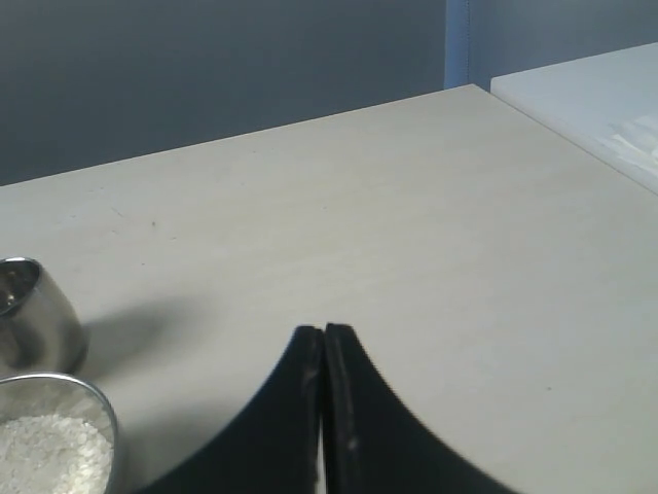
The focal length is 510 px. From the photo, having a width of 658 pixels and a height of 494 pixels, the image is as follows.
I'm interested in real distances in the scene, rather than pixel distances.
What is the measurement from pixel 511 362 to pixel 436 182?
8.77 inches

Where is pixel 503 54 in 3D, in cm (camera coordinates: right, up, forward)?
(34.4, 33.6, 100.1)

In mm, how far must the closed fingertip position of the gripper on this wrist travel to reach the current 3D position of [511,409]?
214

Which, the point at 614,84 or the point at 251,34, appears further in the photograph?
the point at 251,34

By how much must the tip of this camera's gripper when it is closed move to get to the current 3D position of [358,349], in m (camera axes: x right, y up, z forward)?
(0.007, 0.007, -0.018)

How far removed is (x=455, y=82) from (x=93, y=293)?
2.569ft

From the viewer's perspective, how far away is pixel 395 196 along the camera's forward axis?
491 mm

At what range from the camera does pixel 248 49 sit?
79.7cm

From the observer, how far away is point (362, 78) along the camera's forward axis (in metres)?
0.901

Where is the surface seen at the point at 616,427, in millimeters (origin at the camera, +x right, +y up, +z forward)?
(155, -108, 274)

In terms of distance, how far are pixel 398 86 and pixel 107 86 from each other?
1.622 feet

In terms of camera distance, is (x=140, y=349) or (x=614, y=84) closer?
(x=140, y=349)

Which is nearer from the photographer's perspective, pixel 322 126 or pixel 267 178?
pixel 267 178

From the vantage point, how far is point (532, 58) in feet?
3.382

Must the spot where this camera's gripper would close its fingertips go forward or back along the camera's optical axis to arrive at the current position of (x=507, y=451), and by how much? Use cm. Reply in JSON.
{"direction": "forward", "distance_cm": 15.2}

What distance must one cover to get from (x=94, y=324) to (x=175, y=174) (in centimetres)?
23.6

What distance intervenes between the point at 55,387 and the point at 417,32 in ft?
2.694

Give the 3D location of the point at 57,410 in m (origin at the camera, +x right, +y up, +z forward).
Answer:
(-0.148, -0.101, 0.279)

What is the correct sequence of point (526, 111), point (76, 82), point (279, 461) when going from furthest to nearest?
point (76, 82) > point (526, 111) > point (279, 461)

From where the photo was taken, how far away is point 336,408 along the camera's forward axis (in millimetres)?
82

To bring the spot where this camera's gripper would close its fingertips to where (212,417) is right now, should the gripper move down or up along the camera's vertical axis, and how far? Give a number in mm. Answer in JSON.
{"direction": "down", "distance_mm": 86}

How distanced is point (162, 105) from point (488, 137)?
49.8 cm

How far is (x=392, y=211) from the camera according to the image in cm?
47.1

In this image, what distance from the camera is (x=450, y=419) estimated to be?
11.49 inches

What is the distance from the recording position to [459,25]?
92.2 centimetres

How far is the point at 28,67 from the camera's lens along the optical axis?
2.297 feet

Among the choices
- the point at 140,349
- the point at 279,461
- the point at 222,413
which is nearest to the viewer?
the point at 279,461
